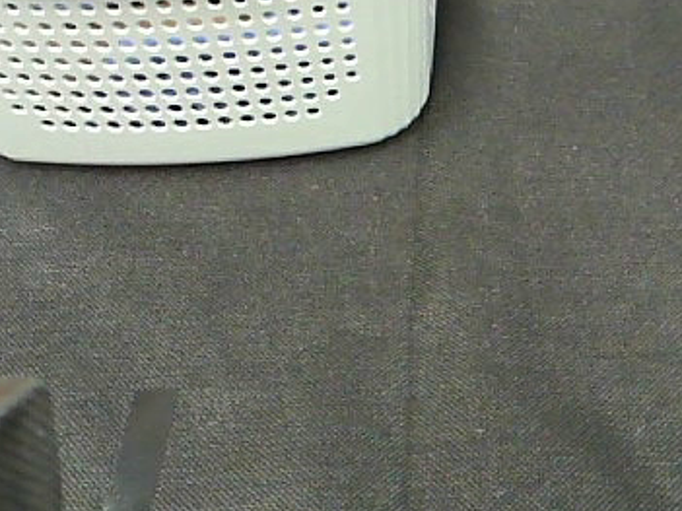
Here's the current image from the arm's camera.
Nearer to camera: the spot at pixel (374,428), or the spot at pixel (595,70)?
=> the spot at pixel (374,428)
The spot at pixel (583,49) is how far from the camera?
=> around 49.3 centimeters
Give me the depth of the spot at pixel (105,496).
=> around 38.4 centimeters
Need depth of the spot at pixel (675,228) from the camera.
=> around 41.9 centimeters
